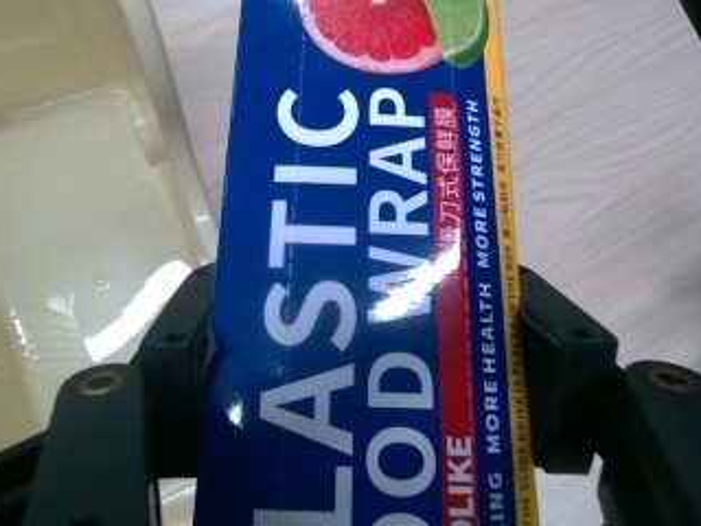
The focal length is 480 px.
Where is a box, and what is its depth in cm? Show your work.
Pixel: (362, 253)
Edge pixels: (217, 263), (518, 263)
Apparent span = 518 − 217 = 301 px
True span ≈ 5.4 cm
Distance = focal length × true span ÷ apparent span = 480 × 5.4 ÷ 301 = 8.6 cm
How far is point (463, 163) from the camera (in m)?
0.09
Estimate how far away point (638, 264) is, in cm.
41.9
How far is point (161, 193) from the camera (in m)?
0.36
